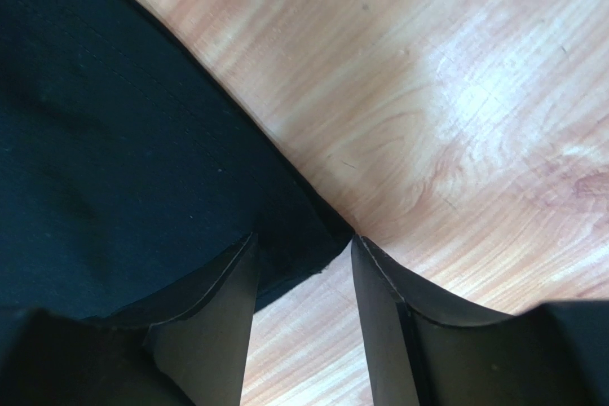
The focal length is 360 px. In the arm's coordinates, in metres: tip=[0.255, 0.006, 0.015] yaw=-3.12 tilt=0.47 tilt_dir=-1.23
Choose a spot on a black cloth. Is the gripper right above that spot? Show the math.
Black cloth: pixel (80, 152)
Going straight down, the gripper lands at: (308, 240)
Gap right in the image ≈ -0.094 m
Gap up in the image ≈ 0.036 m
Image right, in the arm's axes = (cos(yaw), sin(yaw)) = (cos(-3.12), sin(-3.12)) = (-1.000, -0.022)
Image up, in the arm's axes = (-sin(yaw), cos(yaw)) = (0.022, -1.000)
Move = gap right × image right + gap up × image up = -0.094 × (-1.000, -0.022) + 0.036 × (0.022, -1.000) = (0.095, -0.034) m
Goal = tip + move = (0.255, 0.006) + (0.095, -0.034) = (0.350, -0.028) m
Length of the move = √(0.095² + (-0.034)²) = 0.101 m
Lined up (within 0.02 m)? 0.101 ≥ 0.02, so no
